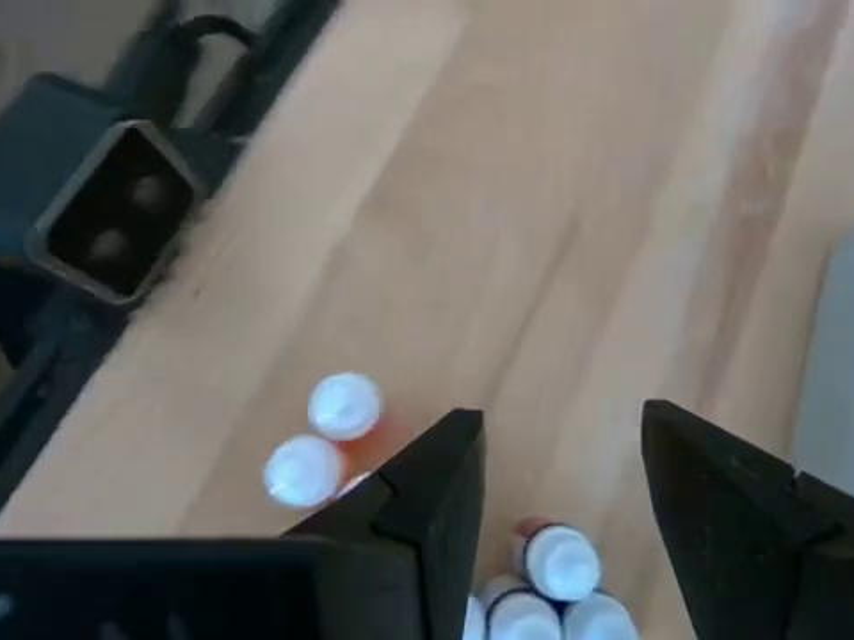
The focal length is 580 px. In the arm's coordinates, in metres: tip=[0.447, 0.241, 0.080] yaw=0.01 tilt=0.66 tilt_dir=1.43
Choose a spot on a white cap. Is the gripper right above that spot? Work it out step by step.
White cap: at (347, 393)
Going straight down, the gripper lands at: (513, 450)
Error right in the image ≈ -0.046 m
Error up in the image ≈ 0.010 m
Image right, in the arm's axes = (cos(yaw), sin(yaw)) = (cos(0.01), sin(0.01)) = (1.000, 0.010)
Image up, in the arm's axes = (-sin(yaw), cos(yaw)) = (-0.010, 1.000)
Move = error right * image right + error up * image up = -0.046 * (1.000, 0.010) + 0.010 * (-0.010, 1.000) = (-0.046, 0.010) m
Target = tip + move = (0.447, 0.241) + (-0.046, 0.010) = (0.401, 0.251) m
Distance to move = sqrt((-0.046)^2 + 0.010^2) = 0.047 m
Lined up (within 0.02 m)? 0.047 >= 0.02, so no
